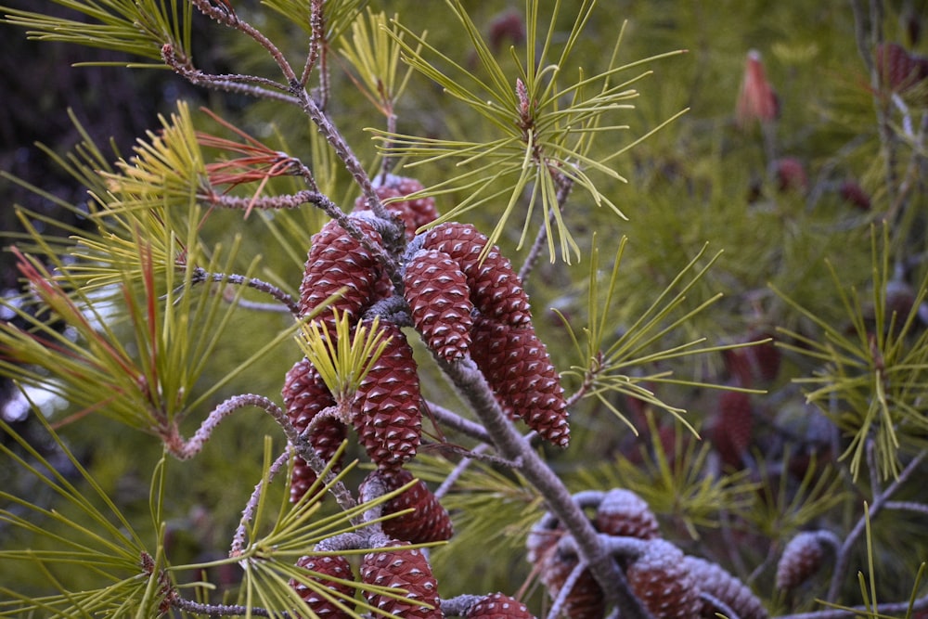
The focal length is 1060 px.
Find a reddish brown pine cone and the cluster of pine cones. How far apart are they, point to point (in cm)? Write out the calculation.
Reddish brown pine cone: at (304, 412), depth ≈ 60.5 cm
Cluster of pine cones: at (439, 313), depth ≈ 57.4 cm
Difference in the image plane ≈ 9.6 cm
Depth difference = 60.5 − 57.4 = 3.1 cm
Total distance = √(difference in the image plane² + depth difference²) = √(9.6² + 3.1²) = 10.1 cm
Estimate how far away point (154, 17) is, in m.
0.629
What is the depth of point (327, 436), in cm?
61.7
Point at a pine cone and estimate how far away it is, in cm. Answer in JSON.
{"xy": [390, 404], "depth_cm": 57.5}
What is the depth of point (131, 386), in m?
0.499
